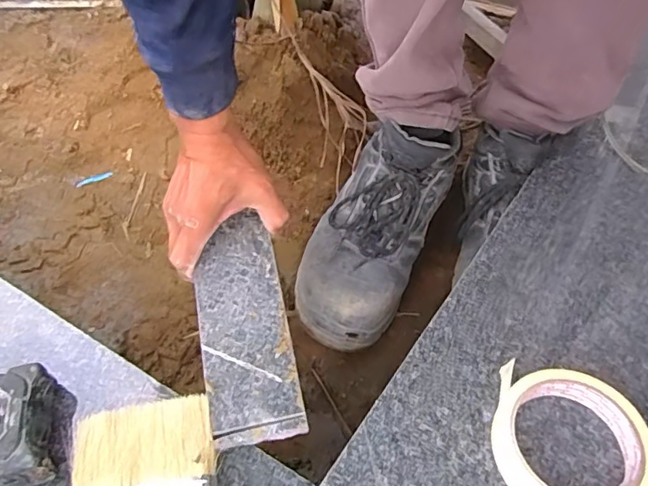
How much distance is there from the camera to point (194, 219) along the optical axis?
1.383 ft

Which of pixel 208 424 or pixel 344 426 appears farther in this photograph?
pixel 344 426

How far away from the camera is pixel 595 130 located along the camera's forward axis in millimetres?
556

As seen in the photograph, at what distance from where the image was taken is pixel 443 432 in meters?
0.37

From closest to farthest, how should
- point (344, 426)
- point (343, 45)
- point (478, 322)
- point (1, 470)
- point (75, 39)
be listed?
point (1, 470) → point (478, 322) → point (344, 426) → point (343, 45) → point (75, 39)

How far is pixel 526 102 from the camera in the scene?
20.39 inches

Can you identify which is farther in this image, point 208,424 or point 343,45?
point 343,45

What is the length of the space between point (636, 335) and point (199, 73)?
0.39 meters

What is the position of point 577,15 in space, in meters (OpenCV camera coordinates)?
(0.207, -0.186, 0.432)

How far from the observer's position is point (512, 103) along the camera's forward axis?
52.9 centimetres

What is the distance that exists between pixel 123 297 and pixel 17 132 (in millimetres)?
401

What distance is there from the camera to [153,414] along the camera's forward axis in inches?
14.94

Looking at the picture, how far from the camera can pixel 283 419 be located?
38.3cm

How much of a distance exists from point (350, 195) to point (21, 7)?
0.86m

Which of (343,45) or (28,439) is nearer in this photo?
(28,439)

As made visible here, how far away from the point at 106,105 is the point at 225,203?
0.44 meters

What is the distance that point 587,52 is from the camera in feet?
1.47

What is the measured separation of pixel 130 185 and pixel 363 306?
371 mm

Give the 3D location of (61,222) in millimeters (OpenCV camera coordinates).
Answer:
(-338, -27, 666)

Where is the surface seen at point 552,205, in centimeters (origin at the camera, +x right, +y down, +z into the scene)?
(21.5, -3.5, 49.9)

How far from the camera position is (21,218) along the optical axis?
26.55 inches

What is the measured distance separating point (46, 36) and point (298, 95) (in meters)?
0.62

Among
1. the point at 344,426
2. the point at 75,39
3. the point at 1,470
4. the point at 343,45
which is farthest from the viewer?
the point at 75,39
